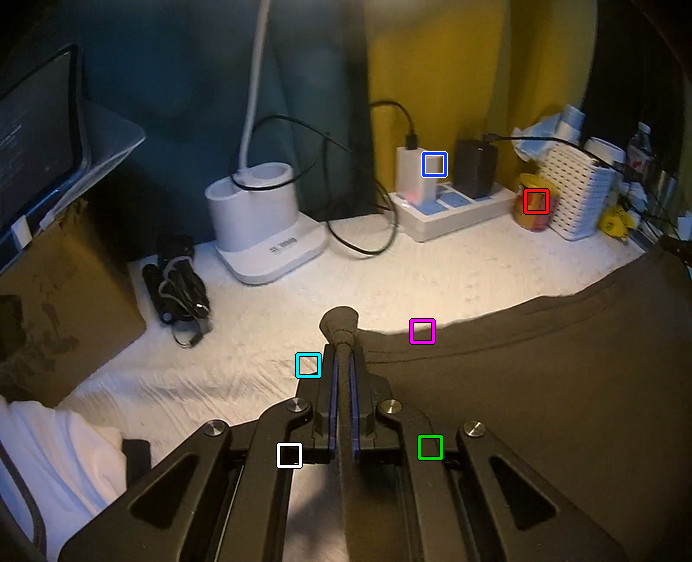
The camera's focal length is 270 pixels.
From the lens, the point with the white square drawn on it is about 62 mm away.
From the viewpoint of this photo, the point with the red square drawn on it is 254 mm away.
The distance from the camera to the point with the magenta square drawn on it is 188 mm.
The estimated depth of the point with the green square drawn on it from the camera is 57 mm.
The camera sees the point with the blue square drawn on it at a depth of 239 mm.
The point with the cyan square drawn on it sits 171 mm from the camera.
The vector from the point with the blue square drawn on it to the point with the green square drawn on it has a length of 256 mm.
